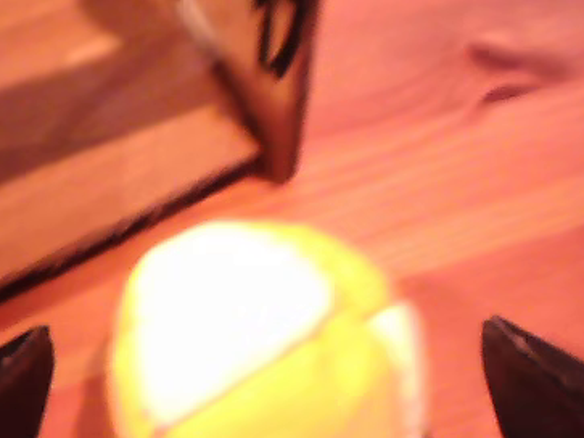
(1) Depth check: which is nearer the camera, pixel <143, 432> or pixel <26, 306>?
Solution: Pixel <143, 432>, I think.
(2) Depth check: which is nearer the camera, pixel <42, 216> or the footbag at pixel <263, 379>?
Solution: The footbag at pixel <263, 379>, I think.
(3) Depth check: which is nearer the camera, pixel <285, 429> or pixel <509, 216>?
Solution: Pixel <285, 429>, I think.
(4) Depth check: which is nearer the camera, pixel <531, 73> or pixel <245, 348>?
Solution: Pixel <245, 348>, I think.
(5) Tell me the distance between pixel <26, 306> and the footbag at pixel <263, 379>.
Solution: approx 7.7cm
